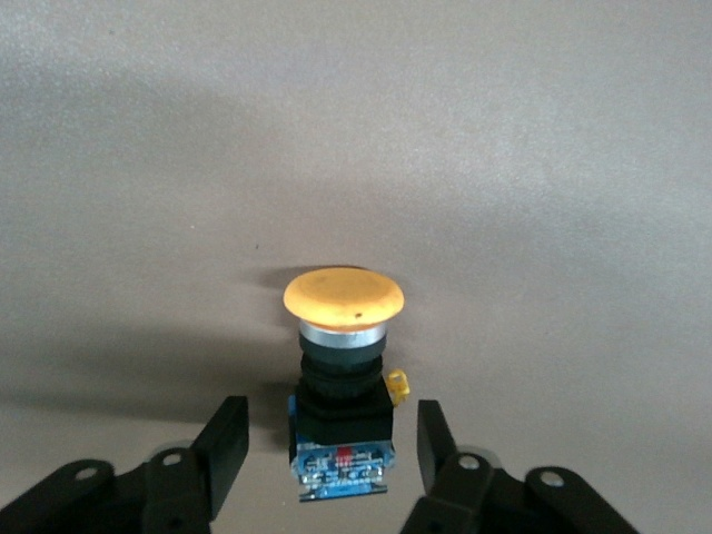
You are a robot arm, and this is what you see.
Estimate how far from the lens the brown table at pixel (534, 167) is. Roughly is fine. approximately 0.16 metres
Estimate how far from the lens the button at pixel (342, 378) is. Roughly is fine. approximately 0.14 metres
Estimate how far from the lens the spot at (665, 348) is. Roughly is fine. approximately 0.19 metres
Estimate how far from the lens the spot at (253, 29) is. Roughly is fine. approximately 0.13 metres
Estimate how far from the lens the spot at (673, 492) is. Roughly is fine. approximately 0.22 metres
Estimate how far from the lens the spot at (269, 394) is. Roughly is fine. approximately 0.17 metres
